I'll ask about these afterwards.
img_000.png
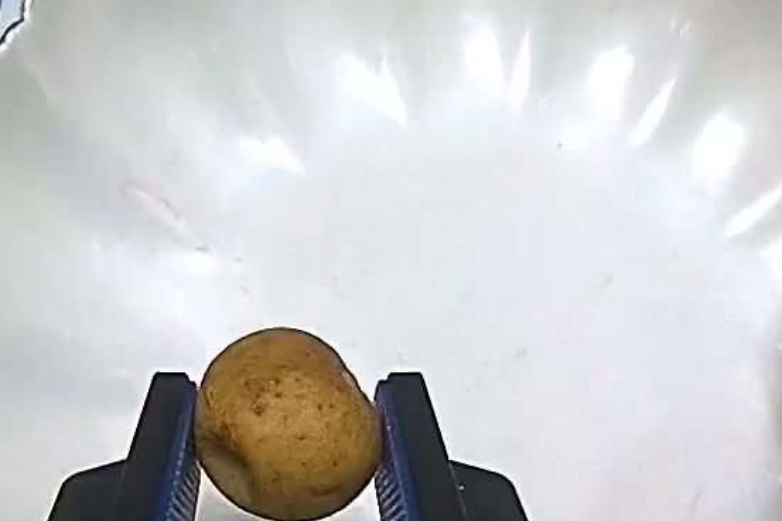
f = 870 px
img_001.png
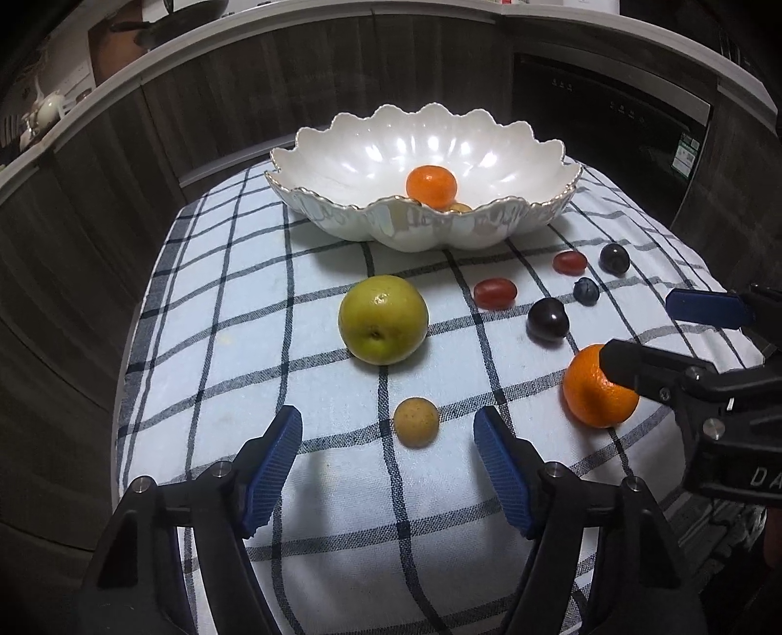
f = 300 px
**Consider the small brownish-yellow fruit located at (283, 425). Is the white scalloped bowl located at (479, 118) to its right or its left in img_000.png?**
Right.

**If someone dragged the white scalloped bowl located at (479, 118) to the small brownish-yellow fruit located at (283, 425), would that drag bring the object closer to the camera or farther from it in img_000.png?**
Closer.

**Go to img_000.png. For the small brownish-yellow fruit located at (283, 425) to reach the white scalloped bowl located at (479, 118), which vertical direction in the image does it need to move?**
Up.

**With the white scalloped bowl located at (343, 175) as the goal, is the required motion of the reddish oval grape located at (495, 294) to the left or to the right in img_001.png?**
Left.

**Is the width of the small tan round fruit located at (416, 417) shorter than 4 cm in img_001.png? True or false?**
True.

